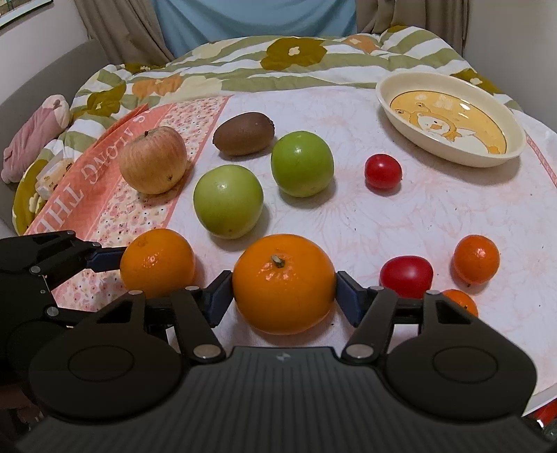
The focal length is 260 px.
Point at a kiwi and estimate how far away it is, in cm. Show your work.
Pixel: (244, 134)
Edges: (214, 145), (274, 125)
Apparent size = √((274 - 214)² + (145 - 125)²) = 63 px
Physical size ≈ 6.7 cm
Depth = focal length · physical size / apparent size = 260 · 6.7 / 63 = 27.7 cm
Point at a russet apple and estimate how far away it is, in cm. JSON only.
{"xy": [153, 164], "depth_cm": 21.8}
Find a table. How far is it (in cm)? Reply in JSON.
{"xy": [435, 216], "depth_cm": 19.1}
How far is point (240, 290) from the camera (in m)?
0.12
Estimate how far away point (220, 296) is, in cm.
11.1
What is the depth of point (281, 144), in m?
0.20
